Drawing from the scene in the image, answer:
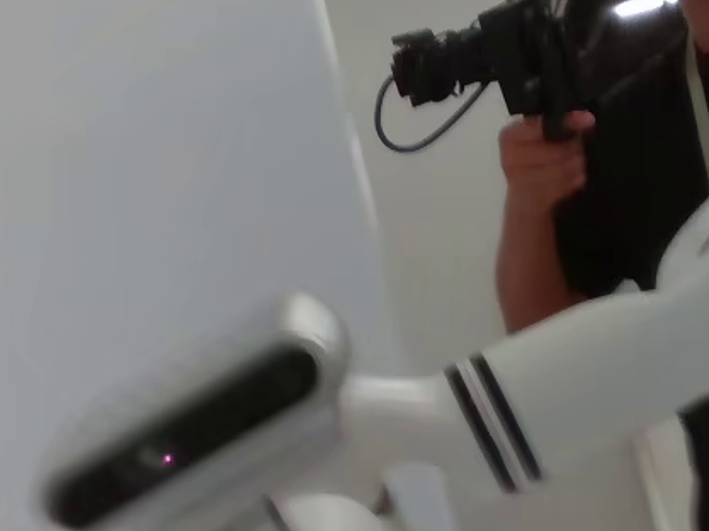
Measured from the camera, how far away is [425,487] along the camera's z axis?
733 mm

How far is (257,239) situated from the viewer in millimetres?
773

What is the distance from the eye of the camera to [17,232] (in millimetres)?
788

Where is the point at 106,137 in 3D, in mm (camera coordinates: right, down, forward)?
(-188, -97, 793)

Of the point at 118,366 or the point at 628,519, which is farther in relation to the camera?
the point at 628,519

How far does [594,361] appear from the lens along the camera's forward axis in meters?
0.494

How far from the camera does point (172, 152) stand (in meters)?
0.788

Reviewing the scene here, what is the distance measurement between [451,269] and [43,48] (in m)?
1.116

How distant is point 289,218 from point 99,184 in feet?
0.481

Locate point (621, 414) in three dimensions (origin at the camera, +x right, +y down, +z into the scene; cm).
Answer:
(12.8, 7.2, 49.5)

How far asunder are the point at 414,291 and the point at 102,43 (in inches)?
42.88

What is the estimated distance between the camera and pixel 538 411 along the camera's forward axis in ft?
1.621

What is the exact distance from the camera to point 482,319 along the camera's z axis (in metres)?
1.813

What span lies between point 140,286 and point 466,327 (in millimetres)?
1099

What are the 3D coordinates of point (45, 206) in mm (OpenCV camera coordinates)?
(-233, -44, 789)

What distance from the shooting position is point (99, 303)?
77.4 centimetres

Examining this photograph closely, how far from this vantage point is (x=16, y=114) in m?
0.801

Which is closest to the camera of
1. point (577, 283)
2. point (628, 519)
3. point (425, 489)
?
point (425, 489)

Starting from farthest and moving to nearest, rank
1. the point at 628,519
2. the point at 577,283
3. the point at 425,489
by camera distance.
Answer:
1. the point at 628,519
2. the point at 577,283
3. the point at 425,489

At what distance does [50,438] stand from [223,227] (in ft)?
0.655

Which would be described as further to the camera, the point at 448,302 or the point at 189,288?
the point at 448,302

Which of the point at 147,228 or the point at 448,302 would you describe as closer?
the point at 147,228

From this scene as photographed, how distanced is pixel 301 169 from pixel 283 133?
0.102 feet
